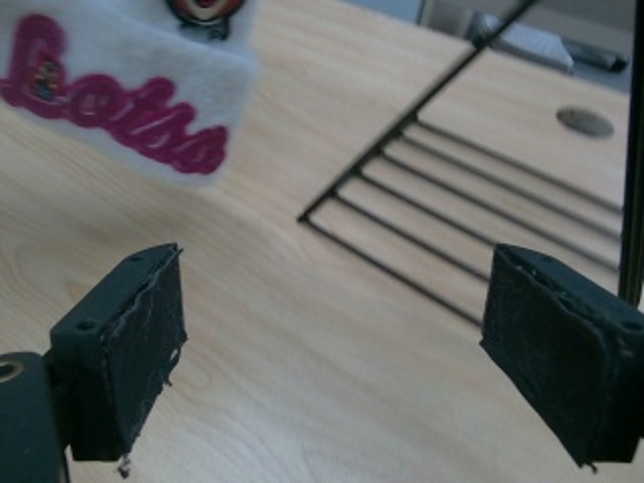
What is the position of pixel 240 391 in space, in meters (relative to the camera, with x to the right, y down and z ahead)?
(-0.038, 0.070, 0.203)

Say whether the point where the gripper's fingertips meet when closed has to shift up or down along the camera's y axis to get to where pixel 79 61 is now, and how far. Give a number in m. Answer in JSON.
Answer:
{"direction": "up", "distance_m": 0.089}

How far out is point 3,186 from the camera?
274 millimetres

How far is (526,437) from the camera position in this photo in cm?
20.5

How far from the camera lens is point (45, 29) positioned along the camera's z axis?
18.6cm

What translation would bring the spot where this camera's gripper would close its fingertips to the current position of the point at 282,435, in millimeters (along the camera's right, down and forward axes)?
(-20, 80, 80)

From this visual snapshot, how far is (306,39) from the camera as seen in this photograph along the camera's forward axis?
18.30 inches

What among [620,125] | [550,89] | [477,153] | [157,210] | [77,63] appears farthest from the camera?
[550,89]

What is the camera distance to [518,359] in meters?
0.089

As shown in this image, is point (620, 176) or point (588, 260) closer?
point (588, 260)

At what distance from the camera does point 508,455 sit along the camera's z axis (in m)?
0.198

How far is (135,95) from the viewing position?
0.204 meters

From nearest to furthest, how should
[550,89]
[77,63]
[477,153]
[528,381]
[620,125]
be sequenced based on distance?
[528,381] → [77,63] → [477,153] → [620,125] → [550,89]

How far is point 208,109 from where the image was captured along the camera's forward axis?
21.5cm

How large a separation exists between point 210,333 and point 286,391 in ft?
0.162

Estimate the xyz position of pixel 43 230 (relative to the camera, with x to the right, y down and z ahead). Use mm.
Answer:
(-168, -7, 253)

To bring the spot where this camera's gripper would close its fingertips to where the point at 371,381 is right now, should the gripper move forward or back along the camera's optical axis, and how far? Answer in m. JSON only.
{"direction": "forward", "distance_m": 0.102}

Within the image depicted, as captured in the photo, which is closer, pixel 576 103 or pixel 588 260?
pixel 588 260

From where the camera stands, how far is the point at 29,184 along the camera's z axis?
10.92 inches

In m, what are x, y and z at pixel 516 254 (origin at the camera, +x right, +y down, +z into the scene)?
(0.040, 0.003, 0.092)

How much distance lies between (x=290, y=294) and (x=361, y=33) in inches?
14.27

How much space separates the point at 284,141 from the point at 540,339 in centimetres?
28.0

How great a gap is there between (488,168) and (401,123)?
77mm

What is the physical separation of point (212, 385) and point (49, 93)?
0.159 meters

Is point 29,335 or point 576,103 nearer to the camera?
point 29,335

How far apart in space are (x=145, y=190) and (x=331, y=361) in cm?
16.8

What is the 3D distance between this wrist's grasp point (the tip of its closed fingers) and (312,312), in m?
0.129
